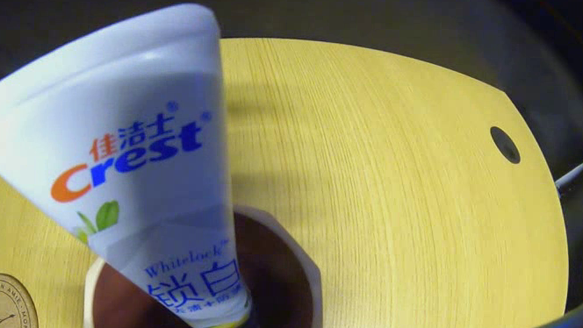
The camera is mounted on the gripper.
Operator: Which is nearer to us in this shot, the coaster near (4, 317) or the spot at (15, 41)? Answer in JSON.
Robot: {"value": "coaster near (4, 317)"}
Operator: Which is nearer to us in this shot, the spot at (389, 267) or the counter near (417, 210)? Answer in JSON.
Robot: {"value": "spot at (389, 267)"}
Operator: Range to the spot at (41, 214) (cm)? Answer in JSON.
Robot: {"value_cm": 15.9}
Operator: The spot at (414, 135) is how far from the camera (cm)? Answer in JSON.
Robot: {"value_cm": 25.6}
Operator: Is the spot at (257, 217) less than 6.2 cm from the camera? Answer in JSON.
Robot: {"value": false}
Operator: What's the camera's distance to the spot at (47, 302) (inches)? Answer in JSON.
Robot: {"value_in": 4.8}
